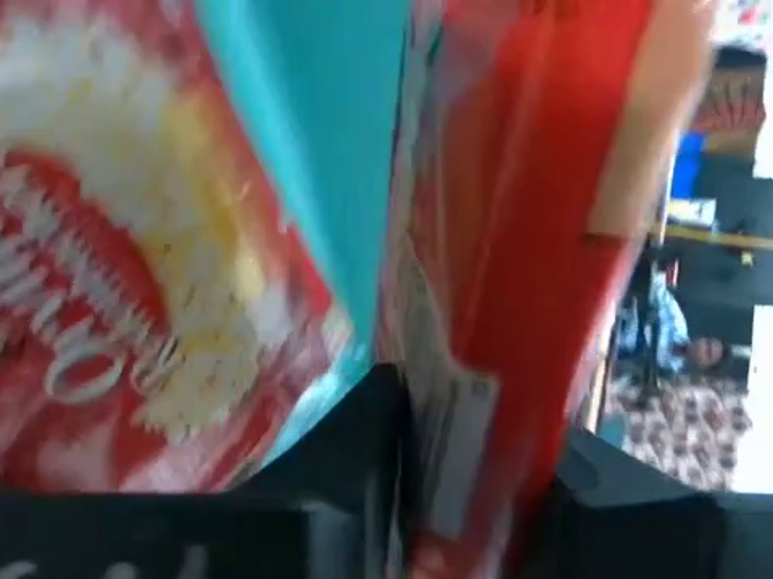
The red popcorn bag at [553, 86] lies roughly 7.1 cm from the fingertips.
